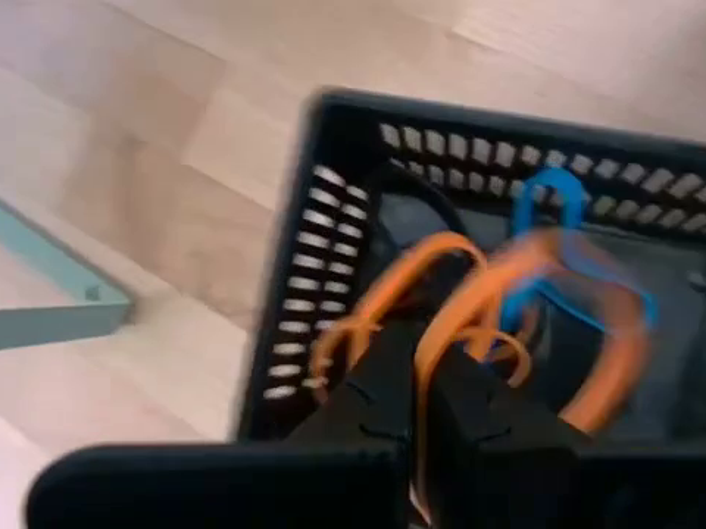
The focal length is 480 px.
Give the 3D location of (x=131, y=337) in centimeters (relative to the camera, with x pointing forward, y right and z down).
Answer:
(20.6, -9.4, 3.1)

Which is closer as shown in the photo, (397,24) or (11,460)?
(397,24)

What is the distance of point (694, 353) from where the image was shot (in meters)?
0.154

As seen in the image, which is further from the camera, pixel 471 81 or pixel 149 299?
pixel 149 299

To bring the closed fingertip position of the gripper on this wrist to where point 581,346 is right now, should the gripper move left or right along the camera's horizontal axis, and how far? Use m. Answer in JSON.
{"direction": "right", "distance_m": 0.065}

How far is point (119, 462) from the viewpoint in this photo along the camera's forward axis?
0.110 ft

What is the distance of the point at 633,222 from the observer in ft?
0.508

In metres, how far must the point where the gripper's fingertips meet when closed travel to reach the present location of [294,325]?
0.052

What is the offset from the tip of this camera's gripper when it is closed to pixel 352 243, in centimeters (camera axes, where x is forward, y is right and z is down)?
(6.2, -1.4, -2.5)

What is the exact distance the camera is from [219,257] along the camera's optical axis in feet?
0.653

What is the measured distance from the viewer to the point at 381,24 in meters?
0.189

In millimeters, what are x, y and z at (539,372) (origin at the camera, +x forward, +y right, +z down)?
(165, 65, 38)

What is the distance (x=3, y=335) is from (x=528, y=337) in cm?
17.1

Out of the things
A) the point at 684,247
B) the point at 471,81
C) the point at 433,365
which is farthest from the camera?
the point at 471,81

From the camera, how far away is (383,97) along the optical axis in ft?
0.432

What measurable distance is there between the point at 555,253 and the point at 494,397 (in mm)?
107

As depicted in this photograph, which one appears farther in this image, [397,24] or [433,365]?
[397,24]

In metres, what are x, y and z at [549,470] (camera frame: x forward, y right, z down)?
(0.043, 0.018, 0.019)

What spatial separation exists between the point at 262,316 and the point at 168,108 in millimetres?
122

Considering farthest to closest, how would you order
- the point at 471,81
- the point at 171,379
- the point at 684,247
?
the point at 171,379 → the point at 471,81 → the point at 684,247

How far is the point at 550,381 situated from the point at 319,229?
0.313 ft

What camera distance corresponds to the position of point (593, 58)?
0.170 m

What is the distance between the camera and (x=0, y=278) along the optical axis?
22.3 centimetres

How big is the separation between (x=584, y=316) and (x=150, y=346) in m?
0.171

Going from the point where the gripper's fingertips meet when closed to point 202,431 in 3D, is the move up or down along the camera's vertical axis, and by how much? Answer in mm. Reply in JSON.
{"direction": "down", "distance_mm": 50}

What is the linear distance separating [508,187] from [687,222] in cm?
5.5

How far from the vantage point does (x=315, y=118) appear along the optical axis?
0.135m
